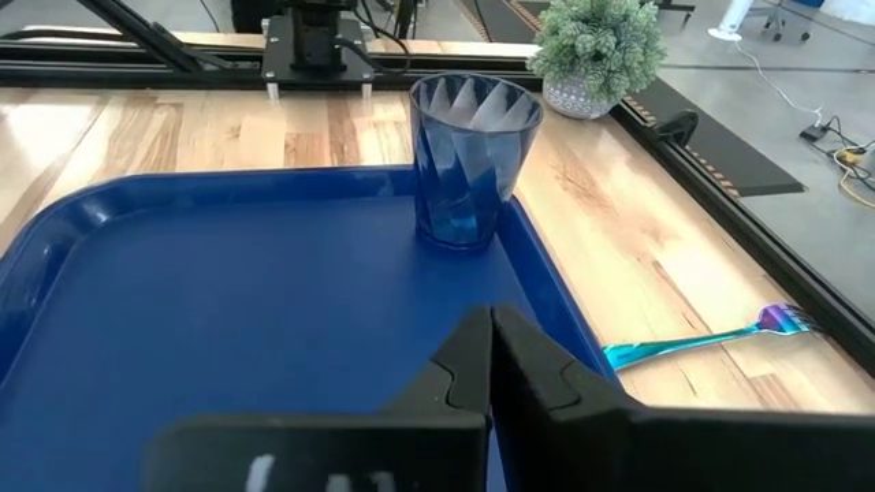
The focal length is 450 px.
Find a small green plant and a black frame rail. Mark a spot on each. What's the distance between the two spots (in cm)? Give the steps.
Small green plant: pixel (599, 36), depth ≈ 45.8 cm
Black frame rail: pixel (156, 63), depth ≈ 49.9 cm
Difference across the image ≈ 48.4 cm
Depth difference = 49.9 − 45.8 = 4.1 cm
Distance = √(difference across the image² + depth difference²) = √(48.4² + 4.1²) = 48.6 cm
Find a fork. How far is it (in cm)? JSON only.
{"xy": [785, 321], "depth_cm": 31.1}
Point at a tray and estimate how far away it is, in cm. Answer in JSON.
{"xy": [216, 293], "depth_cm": 29.5}
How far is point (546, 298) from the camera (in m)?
0.310
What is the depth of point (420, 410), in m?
0.059
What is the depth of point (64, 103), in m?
0.451
